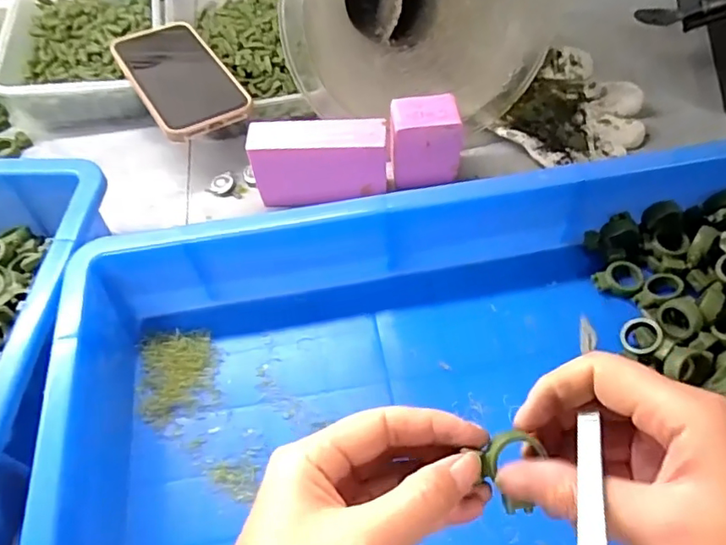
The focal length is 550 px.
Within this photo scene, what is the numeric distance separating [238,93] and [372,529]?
38.8 cm

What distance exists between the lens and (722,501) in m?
0.191

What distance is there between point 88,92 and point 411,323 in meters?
0.378

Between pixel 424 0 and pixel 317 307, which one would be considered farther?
pixel 424 0

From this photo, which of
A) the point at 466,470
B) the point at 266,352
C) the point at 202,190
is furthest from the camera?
the point at 202,190

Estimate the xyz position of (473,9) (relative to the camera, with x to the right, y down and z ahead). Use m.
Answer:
(0.100, -0.237, 0.501)

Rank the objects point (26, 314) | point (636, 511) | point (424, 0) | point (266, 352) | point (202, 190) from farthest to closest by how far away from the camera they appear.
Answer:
point (424, 0)
point (202, 190)
point (266, 352)
point (26, 314)
point (636, 511)

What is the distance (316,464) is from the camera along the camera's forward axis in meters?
0.230

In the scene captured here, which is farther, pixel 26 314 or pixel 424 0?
pixel 424 0

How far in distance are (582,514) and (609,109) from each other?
425mm

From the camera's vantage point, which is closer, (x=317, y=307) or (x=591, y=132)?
(x=317, y=307)

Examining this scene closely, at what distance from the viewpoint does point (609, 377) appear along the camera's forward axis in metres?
0.234

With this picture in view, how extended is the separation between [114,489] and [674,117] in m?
0.570

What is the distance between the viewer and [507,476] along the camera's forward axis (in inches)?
9.13

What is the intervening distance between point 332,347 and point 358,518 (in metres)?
0.197

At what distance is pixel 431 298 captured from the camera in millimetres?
422

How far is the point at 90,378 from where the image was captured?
0.333 meters

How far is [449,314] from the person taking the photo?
1.346 feet

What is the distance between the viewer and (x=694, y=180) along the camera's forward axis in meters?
0.406

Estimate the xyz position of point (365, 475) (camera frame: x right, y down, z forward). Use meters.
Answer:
(0.001, 0.097, 0.265)

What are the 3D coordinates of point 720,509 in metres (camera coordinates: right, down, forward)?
(0.123, 0.082, 0.191)

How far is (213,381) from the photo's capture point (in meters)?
0.387

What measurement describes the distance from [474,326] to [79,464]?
26.4 cm
